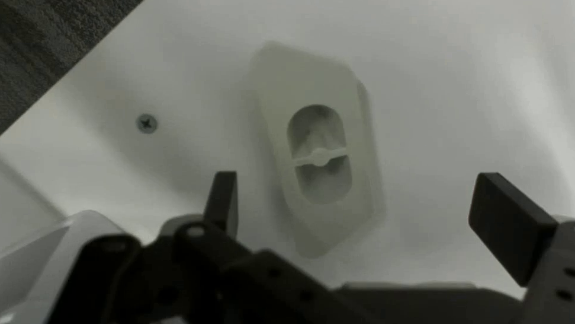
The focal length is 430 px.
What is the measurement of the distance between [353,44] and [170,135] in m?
0.081

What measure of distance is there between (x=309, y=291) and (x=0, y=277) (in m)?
0.147

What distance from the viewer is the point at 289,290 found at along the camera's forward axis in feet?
0.280

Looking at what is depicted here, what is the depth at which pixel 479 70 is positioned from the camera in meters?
0.174

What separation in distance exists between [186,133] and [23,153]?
0.219 ft

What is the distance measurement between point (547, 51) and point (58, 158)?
200 millimetres

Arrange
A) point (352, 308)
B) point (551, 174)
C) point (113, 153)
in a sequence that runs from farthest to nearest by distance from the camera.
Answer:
point (551, 174) > point (113, 153) > point (352, 308)

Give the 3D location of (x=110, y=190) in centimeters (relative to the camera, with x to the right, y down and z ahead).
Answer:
(-7.6, 1.2, 18.4)

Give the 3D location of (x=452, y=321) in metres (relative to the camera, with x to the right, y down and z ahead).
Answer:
(0.033, 0.032, 0.087)

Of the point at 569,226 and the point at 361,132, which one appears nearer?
the point at 569,226

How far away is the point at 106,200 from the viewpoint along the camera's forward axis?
18.6cm

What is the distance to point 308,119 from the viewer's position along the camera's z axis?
0.167 m

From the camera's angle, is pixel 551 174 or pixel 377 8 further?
pixel 551 174

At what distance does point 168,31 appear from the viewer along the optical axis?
158 millimetres

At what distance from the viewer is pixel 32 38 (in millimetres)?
906

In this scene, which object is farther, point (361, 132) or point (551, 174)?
point (551, 174)

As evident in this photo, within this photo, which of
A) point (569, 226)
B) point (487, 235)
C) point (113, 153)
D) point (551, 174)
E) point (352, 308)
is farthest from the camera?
point (551, 174)

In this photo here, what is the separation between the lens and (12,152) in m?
0.174

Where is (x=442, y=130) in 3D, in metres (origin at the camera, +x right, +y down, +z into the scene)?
(0.065, -0.013, 0.185)

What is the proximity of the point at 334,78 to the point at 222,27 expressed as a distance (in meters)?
0.045

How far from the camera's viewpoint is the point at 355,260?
0.212 meters

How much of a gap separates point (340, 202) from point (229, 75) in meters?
0.067

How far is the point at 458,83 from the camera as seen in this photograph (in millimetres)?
176
